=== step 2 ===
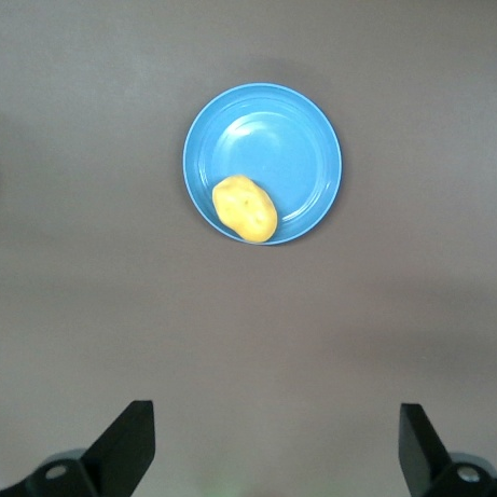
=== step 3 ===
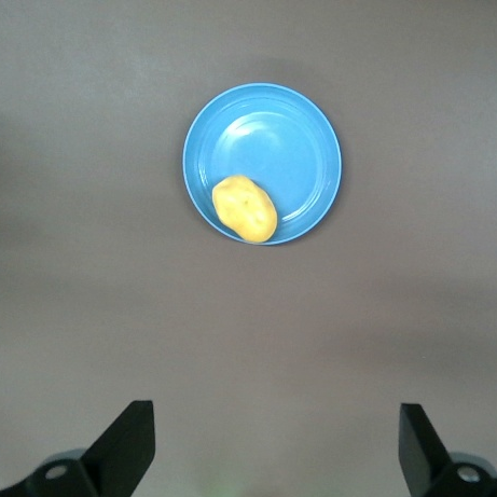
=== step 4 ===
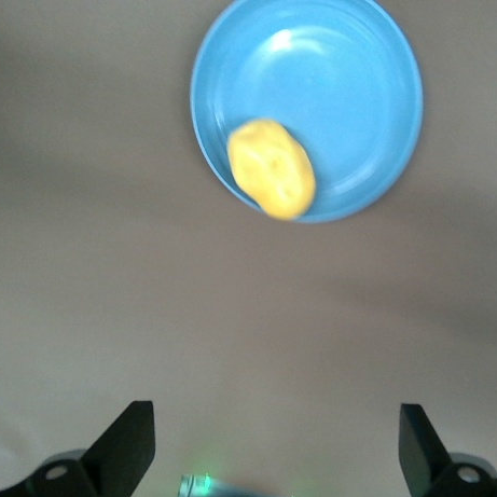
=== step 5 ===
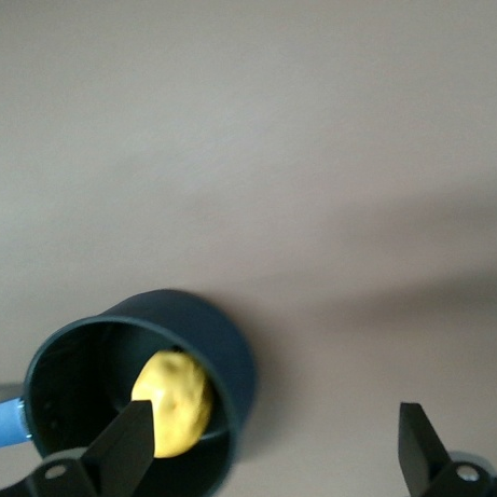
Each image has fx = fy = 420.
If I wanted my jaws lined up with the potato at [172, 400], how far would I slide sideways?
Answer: About 9.7cm left, I think.
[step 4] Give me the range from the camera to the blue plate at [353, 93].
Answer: Roughly 36.6cm.
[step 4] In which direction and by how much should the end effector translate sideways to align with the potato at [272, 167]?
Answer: Best guess: 1.7cm left.
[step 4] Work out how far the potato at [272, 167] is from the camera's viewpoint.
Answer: Depth: 35.2cm.
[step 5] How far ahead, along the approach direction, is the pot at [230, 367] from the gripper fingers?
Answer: Close to 15.8cm.
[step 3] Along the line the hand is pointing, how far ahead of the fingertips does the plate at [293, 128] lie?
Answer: Approx. 39.0cm.
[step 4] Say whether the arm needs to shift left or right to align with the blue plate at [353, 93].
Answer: The answer is right.
